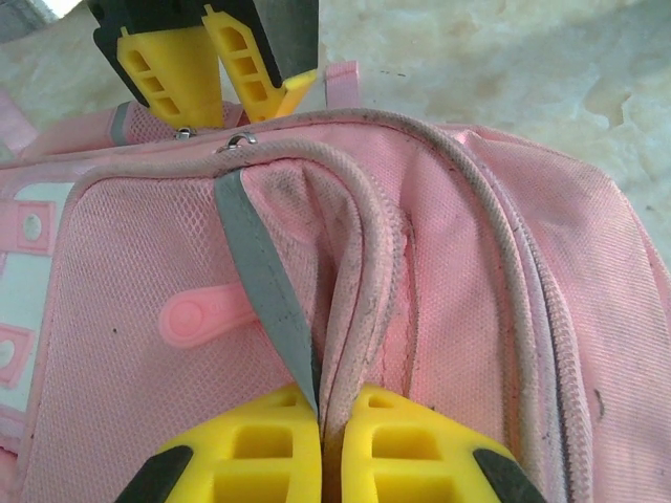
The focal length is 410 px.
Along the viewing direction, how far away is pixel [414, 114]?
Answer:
around 30.2 centimeters
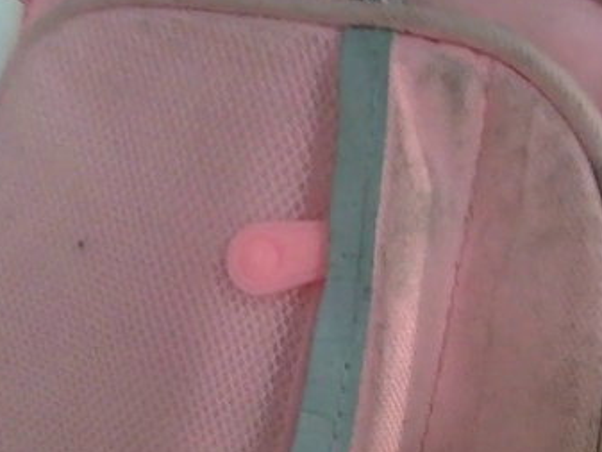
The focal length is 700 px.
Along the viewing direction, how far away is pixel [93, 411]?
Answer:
around 13.6 centimeters
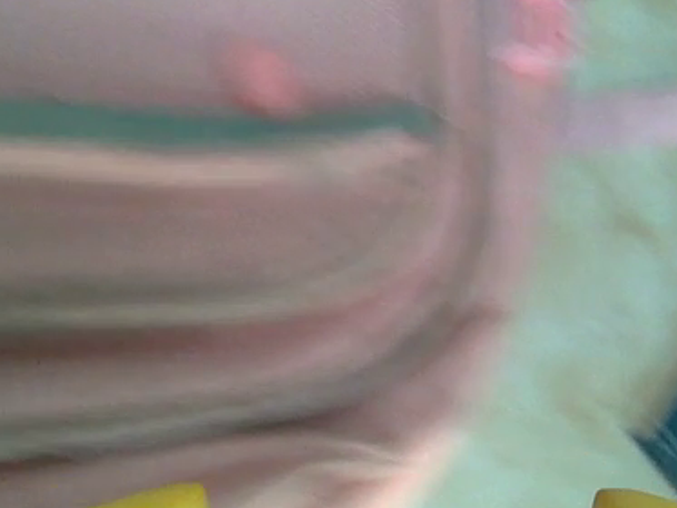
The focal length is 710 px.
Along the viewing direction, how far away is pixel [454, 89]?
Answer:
around 22.8 centimeters
